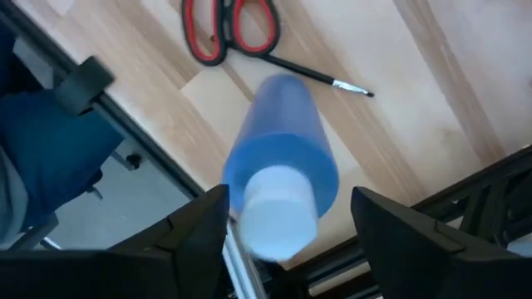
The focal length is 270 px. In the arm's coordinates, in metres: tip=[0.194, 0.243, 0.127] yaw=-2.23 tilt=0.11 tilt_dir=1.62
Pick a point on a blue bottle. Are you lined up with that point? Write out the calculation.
Blue bottle: pixel (281, 165)
Where the gripper would land: (292, 196)
Error right in the image ≈ -0.006 m
Error up in the image ≈ 0.014 m
Image right, in the arm's axes = (cos(yaw), sin(yaw)) = (cos(-2.23), sin(-2.23)) = (-0.612, -0.790)
Image up, in the arm's axes = (-sin(yaw), cos(yaw)) = (0.790, -0.612)
Move = error right * image right + error up * image up = -0.006 * (-0.612, -0.790) + 0.014 * (0.790, -0.612) = (0.015, -0.004) m
Target = tip + move = (0.194, 0.243) + (0.015, -0.004) = (0.209, 0.239) m
Length of the move = sqrt(0.015^2 + (-0.004)^2) = 0.016 m
Lined up (within 0.02 m)? 0.016 < 0.02, so yes
